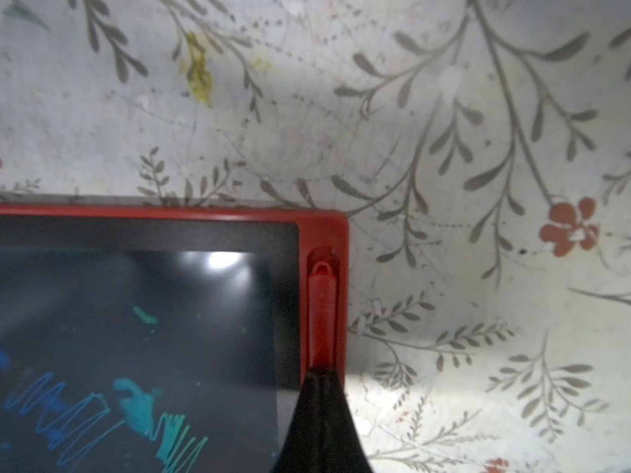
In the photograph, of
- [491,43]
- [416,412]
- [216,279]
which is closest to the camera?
[491,43]

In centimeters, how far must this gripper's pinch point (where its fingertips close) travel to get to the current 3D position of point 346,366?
0.9

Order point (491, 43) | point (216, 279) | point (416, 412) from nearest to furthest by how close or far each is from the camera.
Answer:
1. point (491, 43)
2. point (216, 279)
3. point (416, 412)

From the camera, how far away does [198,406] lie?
102 mm

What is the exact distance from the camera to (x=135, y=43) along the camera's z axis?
0.224 ft

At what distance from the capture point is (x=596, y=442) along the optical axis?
0.107m

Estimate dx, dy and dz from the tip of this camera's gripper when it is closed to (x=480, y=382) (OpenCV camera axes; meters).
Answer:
(0.059, 0.003, 0.003)

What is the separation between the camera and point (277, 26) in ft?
0.215

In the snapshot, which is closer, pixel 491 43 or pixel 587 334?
pixel 491 43

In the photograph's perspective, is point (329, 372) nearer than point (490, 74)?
No

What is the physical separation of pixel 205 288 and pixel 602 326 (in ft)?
0.445

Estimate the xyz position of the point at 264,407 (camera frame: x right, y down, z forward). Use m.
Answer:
(-0.019, 0.060, 0.101)

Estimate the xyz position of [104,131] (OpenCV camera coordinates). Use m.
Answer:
(-0.059, -0.027, 0.076)

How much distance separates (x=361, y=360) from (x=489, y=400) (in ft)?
0.179

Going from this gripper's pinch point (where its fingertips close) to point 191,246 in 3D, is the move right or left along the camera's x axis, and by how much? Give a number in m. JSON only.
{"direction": "left", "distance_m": 0.041}

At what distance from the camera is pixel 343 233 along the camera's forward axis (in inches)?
3.11

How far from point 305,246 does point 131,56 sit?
65 mm

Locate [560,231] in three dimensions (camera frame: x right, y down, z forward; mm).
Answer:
(76, -1, 79)

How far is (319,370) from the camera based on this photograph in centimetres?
9.2

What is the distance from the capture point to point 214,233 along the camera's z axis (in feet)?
0.262

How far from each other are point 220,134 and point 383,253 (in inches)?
2.30

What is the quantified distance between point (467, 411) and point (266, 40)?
0.139 metres

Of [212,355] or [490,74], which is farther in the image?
[212,355]

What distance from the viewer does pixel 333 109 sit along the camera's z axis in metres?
0.071

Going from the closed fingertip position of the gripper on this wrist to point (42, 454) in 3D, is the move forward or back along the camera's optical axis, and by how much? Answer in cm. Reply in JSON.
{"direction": "forward", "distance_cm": 1.8}

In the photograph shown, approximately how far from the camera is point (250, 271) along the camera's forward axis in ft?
0.273

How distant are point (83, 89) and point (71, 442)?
125mm
